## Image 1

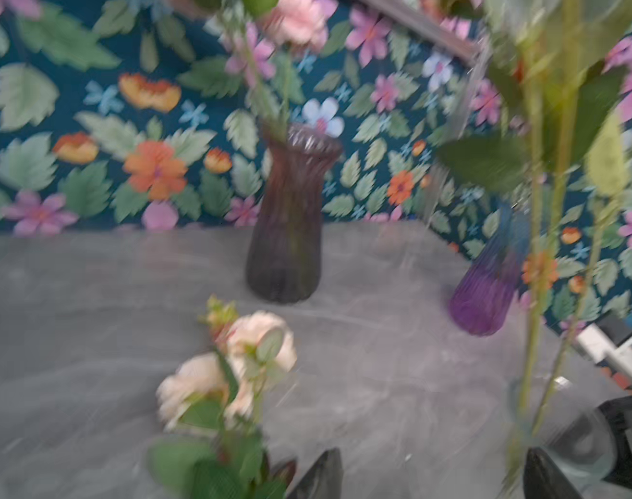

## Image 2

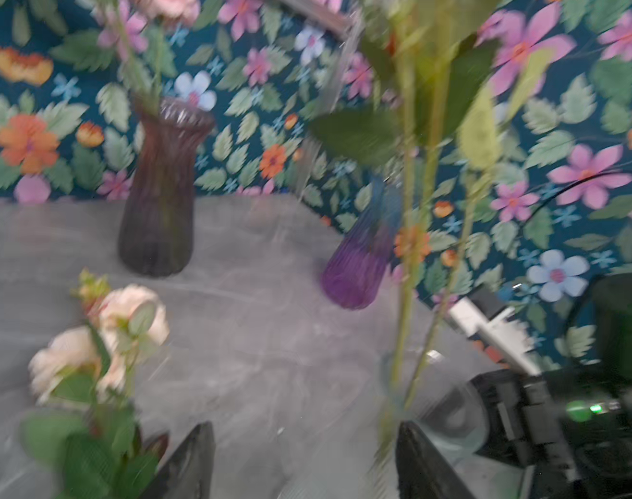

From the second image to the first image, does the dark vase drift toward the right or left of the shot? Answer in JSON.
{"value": "right"}
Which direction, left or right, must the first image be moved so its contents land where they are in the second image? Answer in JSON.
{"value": "left"}
